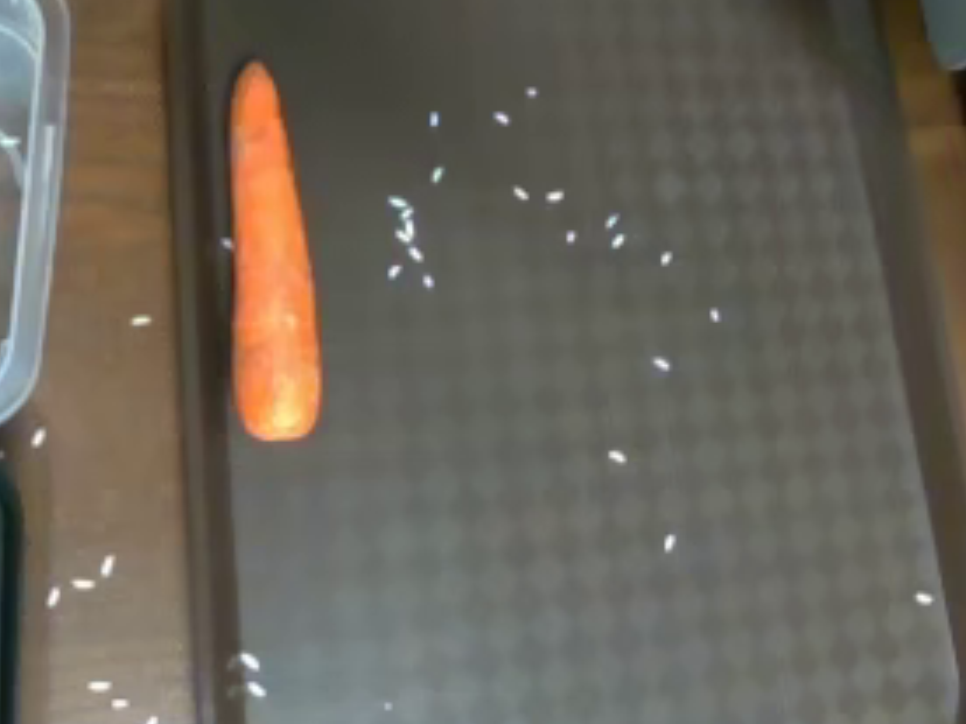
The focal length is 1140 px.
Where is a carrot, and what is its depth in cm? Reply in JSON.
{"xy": [274, 313], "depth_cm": 37.9}
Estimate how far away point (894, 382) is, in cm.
45.9
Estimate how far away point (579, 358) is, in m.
0.428
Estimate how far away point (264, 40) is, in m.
0.428
